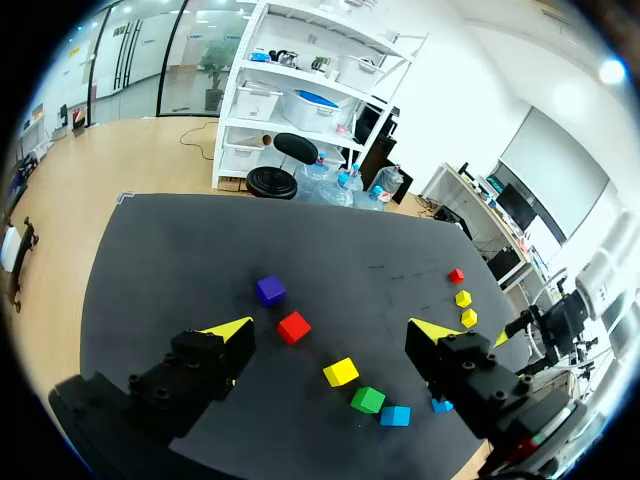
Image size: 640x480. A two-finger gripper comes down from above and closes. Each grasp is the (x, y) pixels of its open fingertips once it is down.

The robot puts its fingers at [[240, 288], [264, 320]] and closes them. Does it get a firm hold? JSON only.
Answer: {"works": false, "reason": "misses"}

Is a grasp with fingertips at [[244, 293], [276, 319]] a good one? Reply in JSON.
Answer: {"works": false, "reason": "slips"}

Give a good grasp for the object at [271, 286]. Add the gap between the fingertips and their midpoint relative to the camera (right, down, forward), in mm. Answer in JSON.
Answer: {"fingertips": [[253, 282], [286, 306]], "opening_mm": 58, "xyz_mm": [-86, 71, 286]}

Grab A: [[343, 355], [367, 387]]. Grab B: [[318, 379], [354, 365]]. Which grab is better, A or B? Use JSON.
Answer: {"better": "B", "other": "slips"}

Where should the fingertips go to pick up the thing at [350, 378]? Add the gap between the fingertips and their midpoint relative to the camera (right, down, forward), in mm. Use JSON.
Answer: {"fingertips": [[328, 354], [351, 389]], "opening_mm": 61, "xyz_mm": [13, 173, 247]}

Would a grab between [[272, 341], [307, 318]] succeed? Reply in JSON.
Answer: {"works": true}

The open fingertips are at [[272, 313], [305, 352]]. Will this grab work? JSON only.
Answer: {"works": true}

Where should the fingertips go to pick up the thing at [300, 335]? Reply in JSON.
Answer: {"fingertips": [[279, 316], [304, 345]]}

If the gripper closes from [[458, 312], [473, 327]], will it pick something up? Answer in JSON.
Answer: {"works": true}

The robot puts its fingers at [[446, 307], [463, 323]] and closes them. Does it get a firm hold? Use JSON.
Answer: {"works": false, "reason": "finger_hits_object"}

